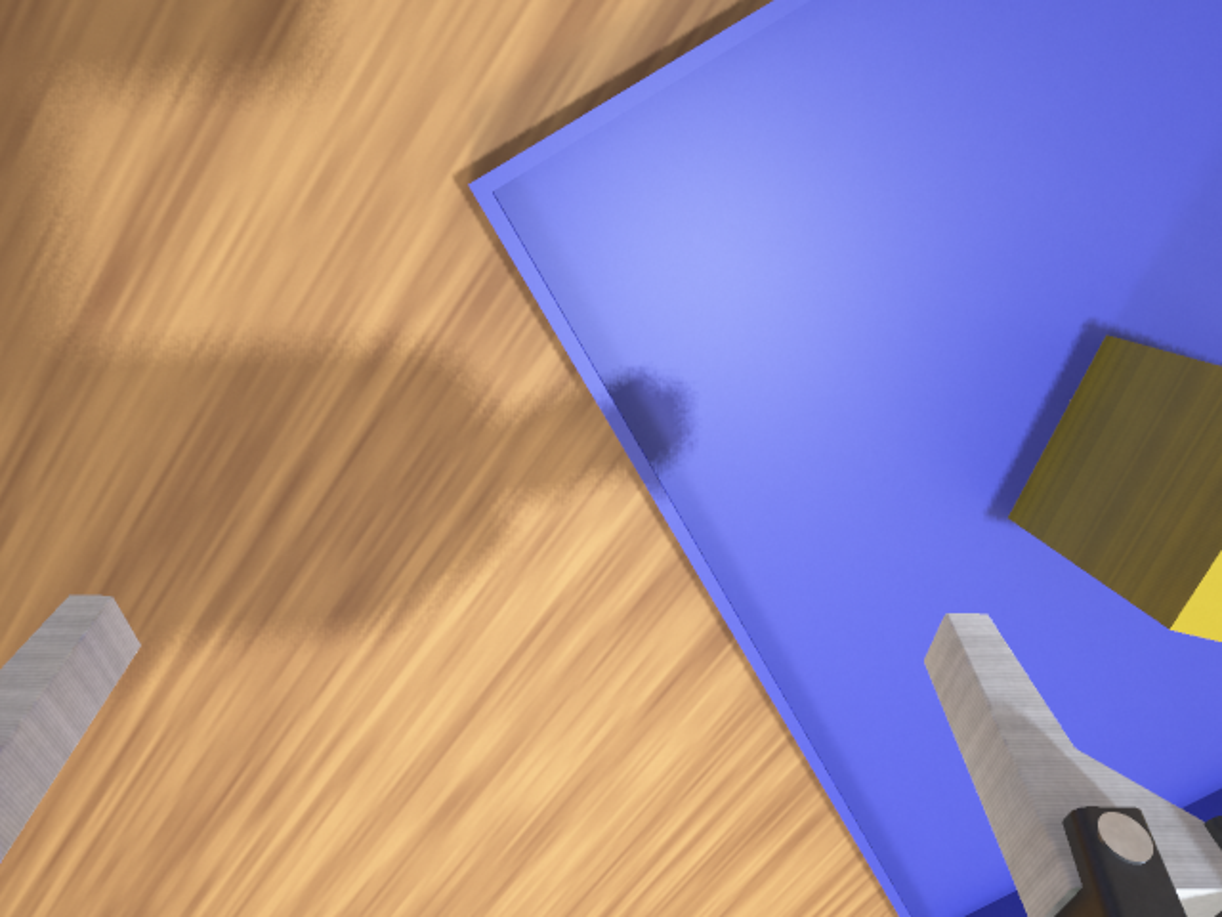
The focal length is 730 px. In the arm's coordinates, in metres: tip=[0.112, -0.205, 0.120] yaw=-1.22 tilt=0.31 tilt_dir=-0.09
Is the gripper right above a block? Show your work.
Block: pixel (1138, 484)
Going straight down, the gripper lands at: (519, 413)
Offset right in the picture ≈ 0.144 m
Offset up in the picture ≈ -0.010 m
Picture right, in the arm's axes = (cos(yaw), sin(yaw)) = (cos(-1.22), sin(-1.22)) = (0.344, -0.939)
Picture up, in the arm's axes = (-sin(yaw), cos(yaw)) = (0.939, 0.344)
Move = offset right · picture right + offset up · picture up = 0.144 · (0.344, -0.939) + (-0.010) · (0.939, 0.344) = (0.040, -0.139) m
Goal = tip + move = (0.112, -0.205) + (0.040, -0.139) = (0.152, -0.344) m
Distance to move = √(0.040² + (-0.139)²) = 0.145 m
Lined up (within 0.02 m)? 0.145 ≥ 0.02, so no
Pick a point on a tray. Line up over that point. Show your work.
Tray: pixel (898, 363)
Going straight down, the gripper lands at: (519, 413)
Offset right in the picture ≈ 0.096 m
Offset up in the picture ≈ 0.012 m
Picture right, in the arm's axes = (cos(yaw), sin(yaw)) = (cos(-1.22), sin(-1.22)) = (0.344, -0.939)
Picture up, in the arm's axes = (-sin(yaw), cos(yaw)) = (0.939, 0.344)
Move = offset right · picture right + offset up · picture up = 0.096 · (0.344, -0.939) + 0.012 · (0.939, 0.344) = (0.044, -0.086) m
Goal = tip + move = (0.112, -0.205) + (0.044, -0.086) = (0.156, -0.291) m
Distance to move = √(0.044² + (-0.086)²) = 0.097 m
Lined up already (within 0.02 m)? 0.097 ≥ 0.02, so no
